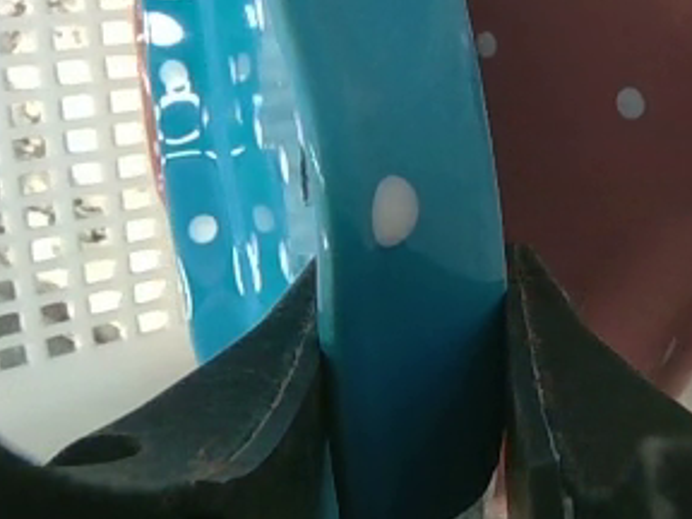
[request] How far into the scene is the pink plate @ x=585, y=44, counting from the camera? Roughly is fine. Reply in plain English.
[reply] Looks like 0.17 meters.
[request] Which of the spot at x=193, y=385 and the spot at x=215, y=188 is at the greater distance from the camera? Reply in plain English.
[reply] The farther one is the spot at x=215, y=188.
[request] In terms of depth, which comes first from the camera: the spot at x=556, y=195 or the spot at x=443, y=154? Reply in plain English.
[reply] Closer: the spot at x=443, y=154
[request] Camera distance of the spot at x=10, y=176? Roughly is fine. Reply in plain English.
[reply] Somewhere near 0.29 meters.
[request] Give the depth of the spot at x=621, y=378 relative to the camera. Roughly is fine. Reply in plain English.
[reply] Depth: 0.09 meters.
